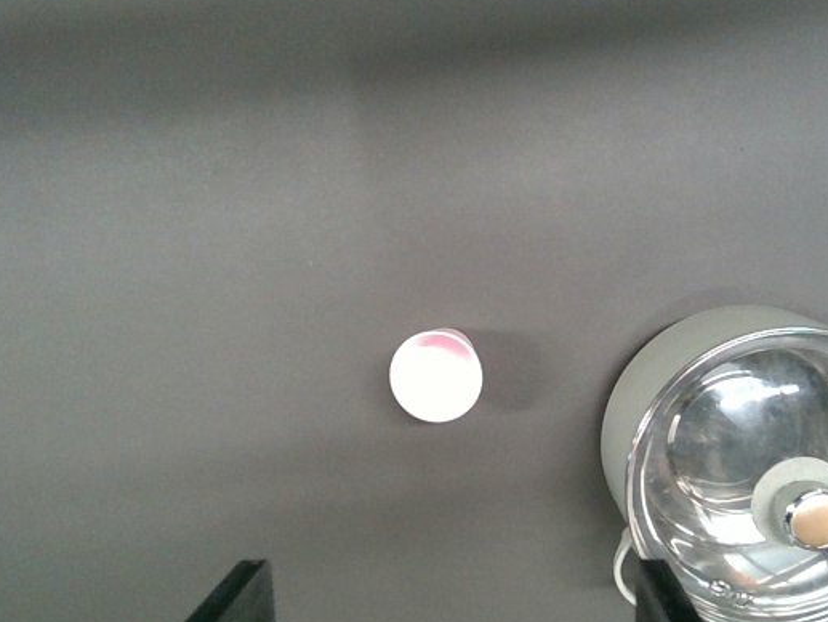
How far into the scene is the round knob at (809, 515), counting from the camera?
16.3 inches
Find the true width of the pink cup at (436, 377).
3.1 inches
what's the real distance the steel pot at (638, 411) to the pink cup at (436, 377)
6.5 inches
